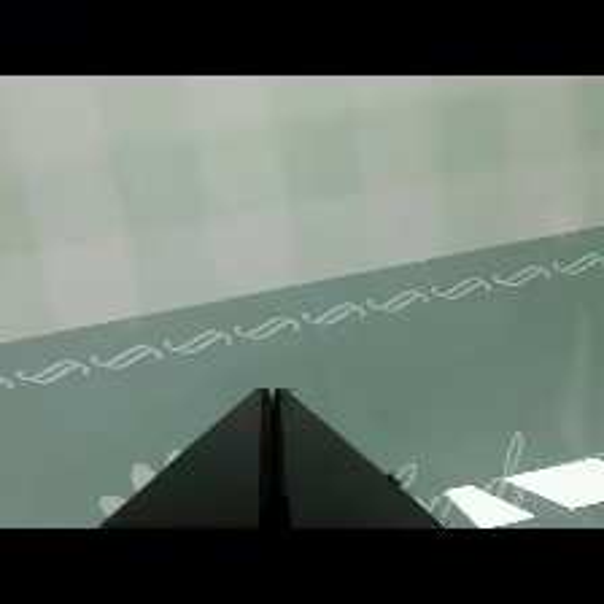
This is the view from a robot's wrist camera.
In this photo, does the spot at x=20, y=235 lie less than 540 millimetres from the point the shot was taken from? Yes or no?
Yes.
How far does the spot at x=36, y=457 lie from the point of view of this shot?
313 millimetres.
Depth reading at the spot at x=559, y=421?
369 millimetres.
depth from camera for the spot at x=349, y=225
324 millimetres.
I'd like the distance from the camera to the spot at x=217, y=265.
314 millimetres.
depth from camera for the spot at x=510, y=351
355 millimetres.
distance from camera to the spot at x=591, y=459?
378 millimetres.
